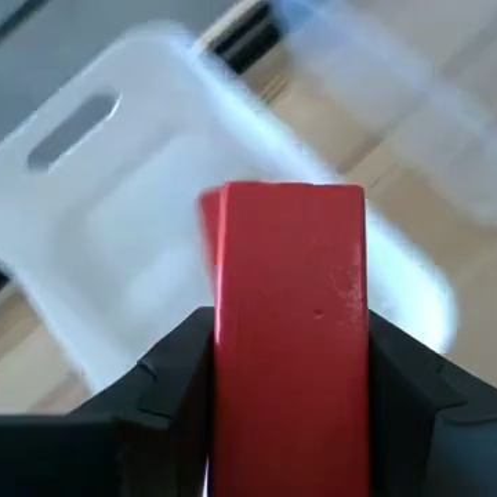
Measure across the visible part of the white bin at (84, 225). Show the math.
Real size ≈ 14.2 cm
Edges: (27, 293), (249, 94)
Size in the image = sqrt((249 - 27)^2 + (293 - 94)^2) = 298 px
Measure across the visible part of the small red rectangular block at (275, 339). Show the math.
Real size ≈ 2.8 cm
Edges: (216, 339), (367, 339)
Size in the image = 367 - 216 = 151 px
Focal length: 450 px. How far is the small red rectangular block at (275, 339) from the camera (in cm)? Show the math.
Distance = focal length * real size / size in the image = 450 * 2.8 / 151 = 8.3 cm
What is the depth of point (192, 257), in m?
0.262
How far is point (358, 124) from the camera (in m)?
0.264
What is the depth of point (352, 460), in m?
0.077
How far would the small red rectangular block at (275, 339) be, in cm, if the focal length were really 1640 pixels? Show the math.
Distance = focal length * real size / size in the image = 1640 * 2.8 / 151 = 30.4 cm
